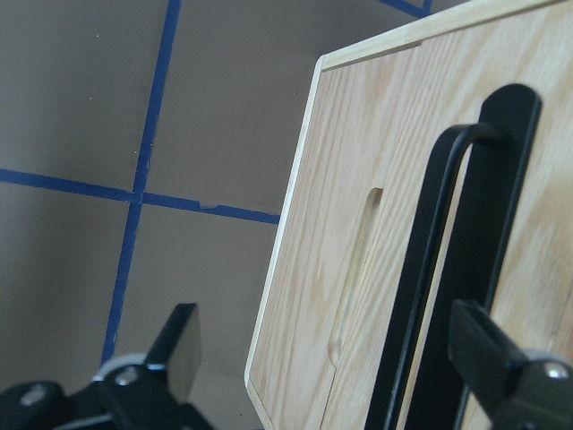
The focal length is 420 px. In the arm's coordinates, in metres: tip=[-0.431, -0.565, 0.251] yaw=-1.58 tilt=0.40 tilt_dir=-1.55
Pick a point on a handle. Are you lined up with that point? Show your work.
Handle: at (502, 136)
Going straight down, the gripper lands at: (208, 211)
Gap right in the image ≈ 0.076 m
Gap up in the image ≈ 0.066 m
Image right, in the arm's axes = (cos(yaw), sin(yaw)) = (cos(-1.58), sin(-1.58)) = (-0.009, -1.000)
Image up, in the arm's axes = (-sin(yaw), cos(yaw)) = (1.000, -0.009)
Move = gap right · image right + gap up · image up = 0.076 · (-0.009, -1.000) + 0.066 · (1.000, -0.009) = (0.065, -0.077) m
New position = tip + move = (-0.431, -0.565) + (0.065, -0.077) = (-0.366, -0.642) m
Distance to move = √(0.065² + (-0.077)²) = 0.101 m
Lined up (within 0.02 m)? 0.101 ≥ 0.02, so no
